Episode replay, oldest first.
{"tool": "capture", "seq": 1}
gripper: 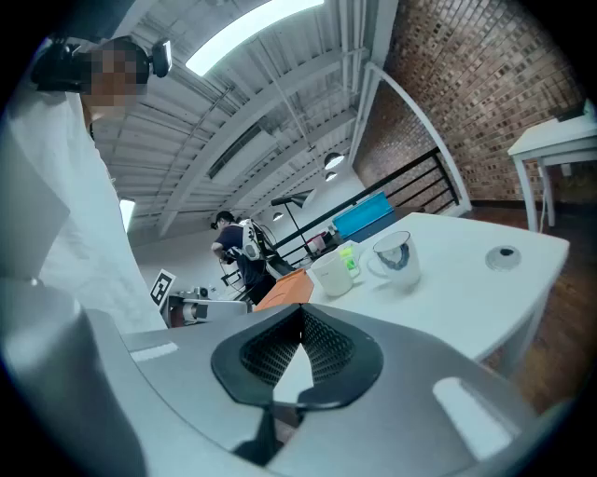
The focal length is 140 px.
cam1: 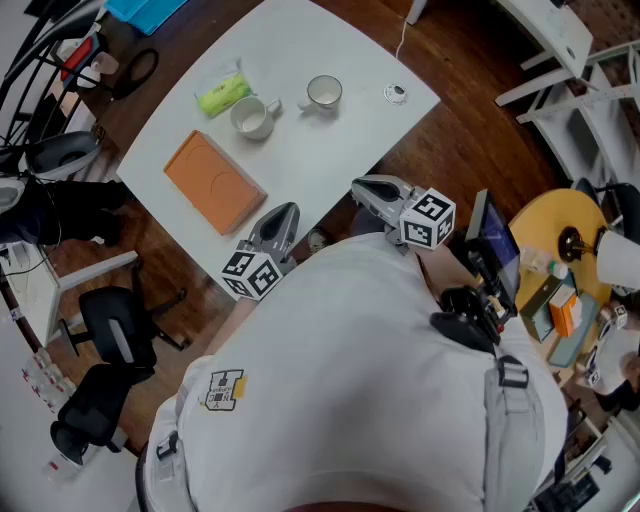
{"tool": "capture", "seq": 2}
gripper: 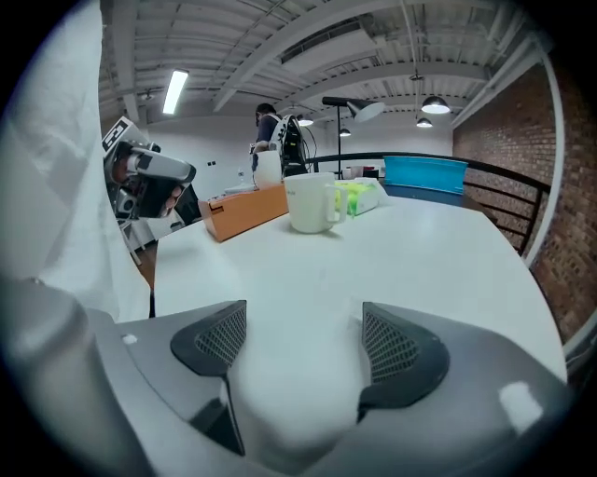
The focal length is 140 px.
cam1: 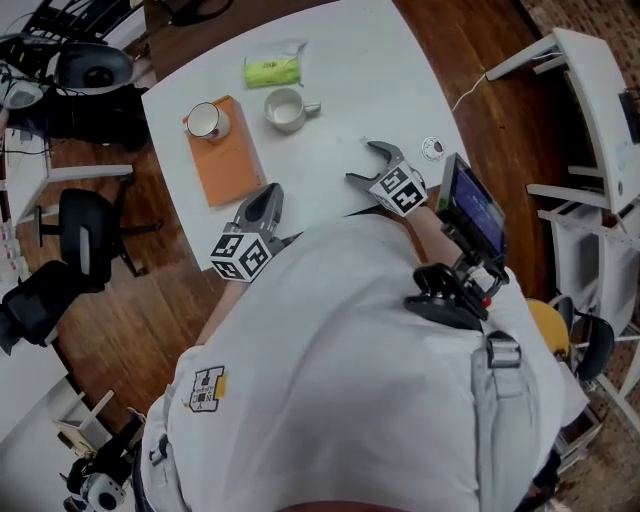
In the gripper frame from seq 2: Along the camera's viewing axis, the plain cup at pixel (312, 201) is 0.22 m out.
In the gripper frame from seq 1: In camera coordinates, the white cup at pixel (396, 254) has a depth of 0.22 m.
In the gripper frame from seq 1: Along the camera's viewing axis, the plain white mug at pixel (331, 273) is 0.35 m out.
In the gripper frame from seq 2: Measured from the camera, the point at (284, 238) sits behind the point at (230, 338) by 0.18 m.
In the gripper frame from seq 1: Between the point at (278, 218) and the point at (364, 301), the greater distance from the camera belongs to the point at (278, 218).
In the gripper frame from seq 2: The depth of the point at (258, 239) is 0.26 m.
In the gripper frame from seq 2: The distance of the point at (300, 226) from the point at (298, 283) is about 0.12 m.
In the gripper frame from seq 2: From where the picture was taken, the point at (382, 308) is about 0.07 m away.
